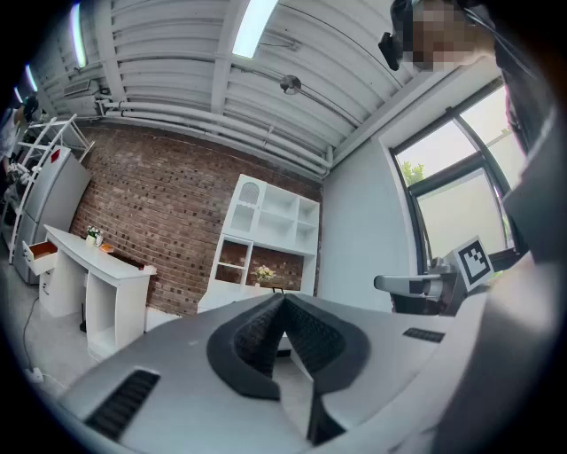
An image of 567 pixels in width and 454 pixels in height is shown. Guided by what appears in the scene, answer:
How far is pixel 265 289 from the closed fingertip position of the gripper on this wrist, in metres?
1.36

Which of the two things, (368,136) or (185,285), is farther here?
(368,136)

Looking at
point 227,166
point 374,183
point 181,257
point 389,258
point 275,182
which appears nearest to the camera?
point 389,258

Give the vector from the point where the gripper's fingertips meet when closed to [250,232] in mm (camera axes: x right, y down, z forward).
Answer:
(-294, 7, 1070)

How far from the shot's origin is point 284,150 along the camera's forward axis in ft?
5.52

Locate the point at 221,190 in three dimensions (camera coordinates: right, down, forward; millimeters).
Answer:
(-727, -429, 1481)

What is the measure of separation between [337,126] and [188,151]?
2065mm

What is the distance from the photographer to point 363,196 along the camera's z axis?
4.796 feet

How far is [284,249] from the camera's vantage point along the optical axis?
1339 millimetres

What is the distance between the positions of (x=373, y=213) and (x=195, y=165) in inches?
85.84

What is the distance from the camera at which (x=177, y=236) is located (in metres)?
1.17

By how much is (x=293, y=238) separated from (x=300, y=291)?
2.148ft

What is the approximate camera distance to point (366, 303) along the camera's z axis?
3.564ft

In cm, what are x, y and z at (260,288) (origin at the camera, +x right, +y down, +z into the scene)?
(-22.8, 64.6, 129.3)

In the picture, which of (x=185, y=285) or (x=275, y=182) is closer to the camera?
(x=185, y=285)

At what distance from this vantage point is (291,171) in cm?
202.4

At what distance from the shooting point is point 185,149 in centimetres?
138.7

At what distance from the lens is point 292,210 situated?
5.027 ft

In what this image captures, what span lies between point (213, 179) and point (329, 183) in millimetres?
1756

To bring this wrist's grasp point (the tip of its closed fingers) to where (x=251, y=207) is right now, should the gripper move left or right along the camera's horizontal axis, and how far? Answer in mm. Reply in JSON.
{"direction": "left", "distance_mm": 303}

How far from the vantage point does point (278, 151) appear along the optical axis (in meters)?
1.64

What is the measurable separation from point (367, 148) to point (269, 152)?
4.510 feet

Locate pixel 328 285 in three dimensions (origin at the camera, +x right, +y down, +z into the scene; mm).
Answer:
(595, 774, 1586)

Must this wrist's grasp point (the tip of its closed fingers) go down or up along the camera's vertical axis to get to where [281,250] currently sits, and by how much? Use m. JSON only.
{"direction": "down", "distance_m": 0.213}

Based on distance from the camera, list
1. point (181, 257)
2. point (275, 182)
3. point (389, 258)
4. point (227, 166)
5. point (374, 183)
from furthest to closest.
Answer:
1. point (275, 182)
2. point (227, 166)
3. point (374, 183)
4. point (181, 257)
5. point (389, 258)

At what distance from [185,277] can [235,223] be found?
2.512 ft
